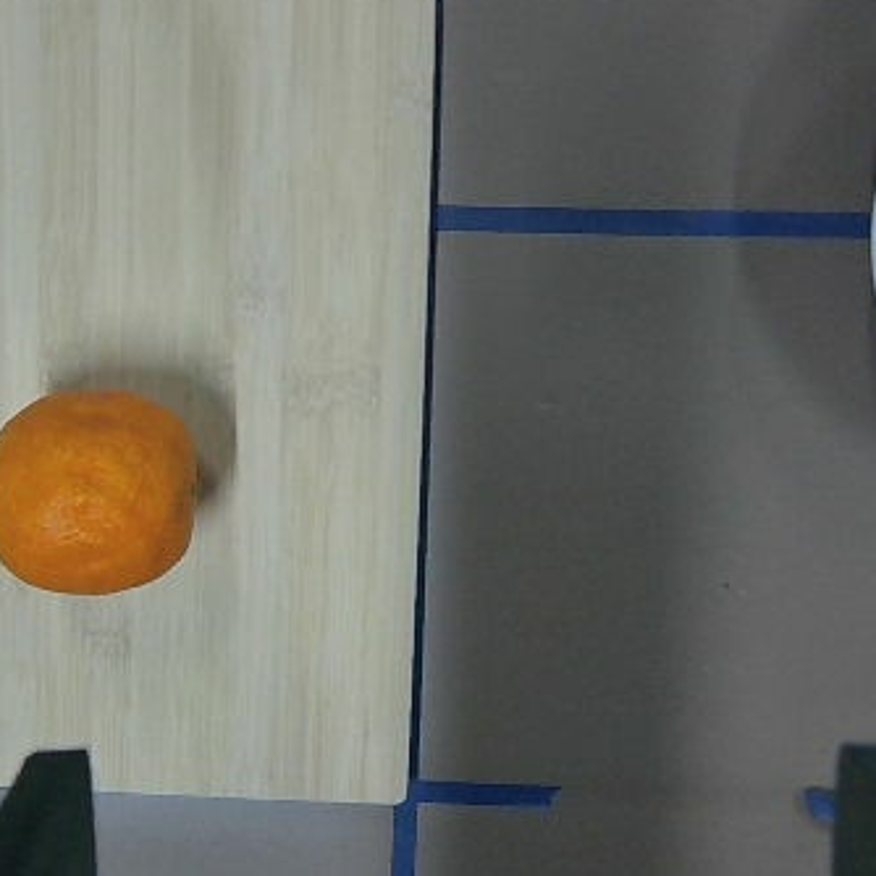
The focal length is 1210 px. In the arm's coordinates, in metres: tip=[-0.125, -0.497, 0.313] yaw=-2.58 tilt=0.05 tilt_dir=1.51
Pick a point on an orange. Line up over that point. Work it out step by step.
Orange: at (93, 468)
Where the gripper would land: (413, 372)
Offset right in the image ≈ -0.111 m
Offset up in the image ≈ -0.023 m
Image right, in the arm's axes = (cos(yaw), sin(yaw)) = (cos(-2.58), sin(-2.58)) = (-0.846, -0.533)
Image up, in the arm's axes = (-sin(yaw), cos(yaw)) = (0.533, -0.846)
Move = offset right · image right + offset up · image up = -0.111 · (-0.846, -0.533) + (-0.023) · (0.533, -0.846) = (0.082, 0.079) m
Goal = tip + move = (-0.125, -0.497) + (0.082, 0.079) = (-0.043, -0.418) m
Distance to move = √(0.082² + 0.079²) = 0.114 m
Lined up already (within 0.02 m)? 0.114 ≥ 0.02, so no
